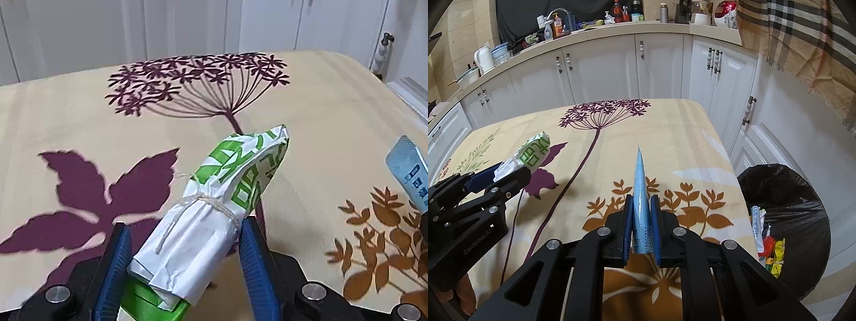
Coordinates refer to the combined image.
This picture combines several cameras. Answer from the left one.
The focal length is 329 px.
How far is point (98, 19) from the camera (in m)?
0.935
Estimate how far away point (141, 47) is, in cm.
105.7
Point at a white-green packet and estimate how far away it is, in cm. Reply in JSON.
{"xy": [213, 218], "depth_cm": 11.0}
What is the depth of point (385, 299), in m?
0.134
